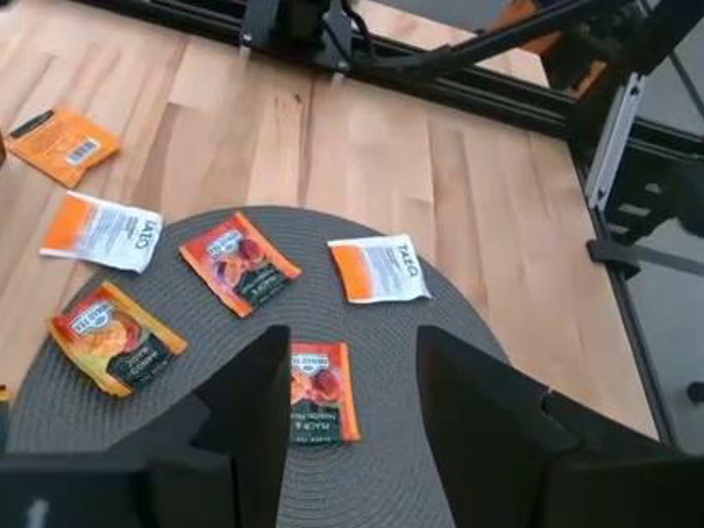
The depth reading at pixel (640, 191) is 741 mm.
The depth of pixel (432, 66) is 605 mm.
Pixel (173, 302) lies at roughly 385 mm from the camera.
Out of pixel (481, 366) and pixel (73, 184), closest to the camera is pixel (481, 366).
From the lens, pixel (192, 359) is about 366 mm away.
